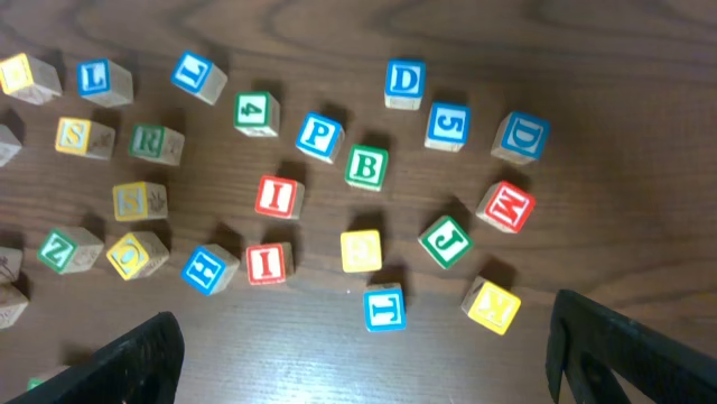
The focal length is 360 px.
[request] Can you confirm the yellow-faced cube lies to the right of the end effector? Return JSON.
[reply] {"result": false}
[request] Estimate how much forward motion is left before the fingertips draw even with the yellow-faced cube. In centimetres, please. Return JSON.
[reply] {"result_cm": 23.7}
